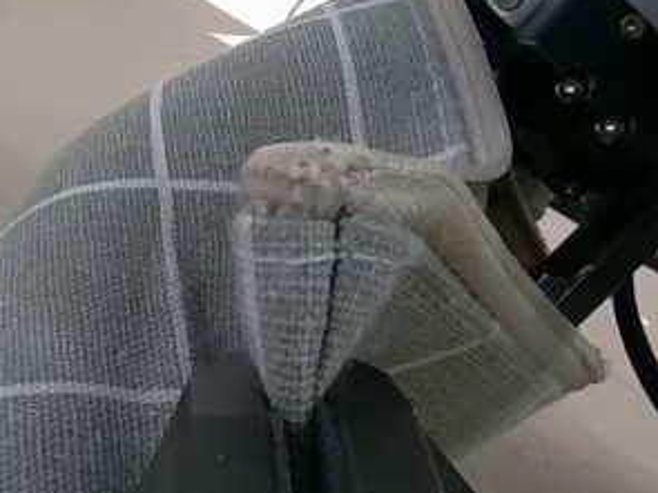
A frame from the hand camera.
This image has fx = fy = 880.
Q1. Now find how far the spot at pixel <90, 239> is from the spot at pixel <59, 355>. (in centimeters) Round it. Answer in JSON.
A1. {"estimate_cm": 2}

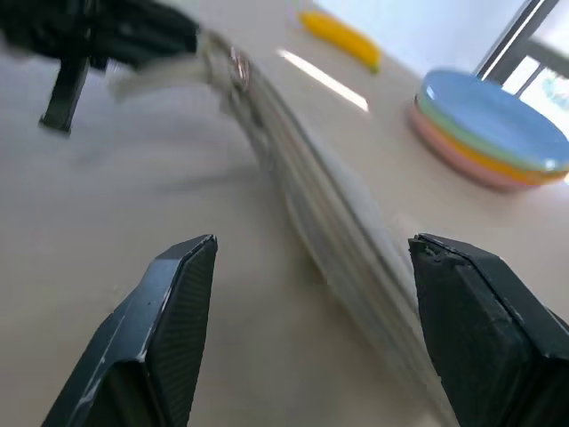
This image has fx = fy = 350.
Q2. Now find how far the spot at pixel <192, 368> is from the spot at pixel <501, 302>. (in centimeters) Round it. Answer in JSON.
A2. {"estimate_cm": 6}

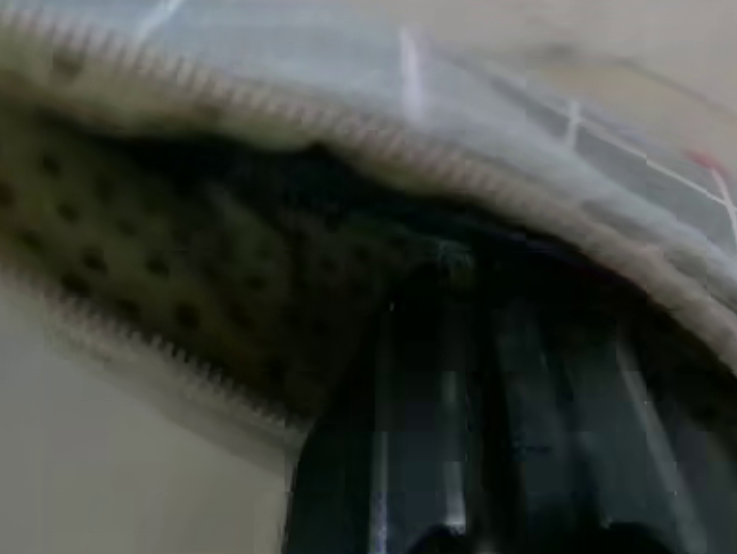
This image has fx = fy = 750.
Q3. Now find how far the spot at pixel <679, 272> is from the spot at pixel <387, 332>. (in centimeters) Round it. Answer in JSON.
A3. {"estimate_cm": 3}

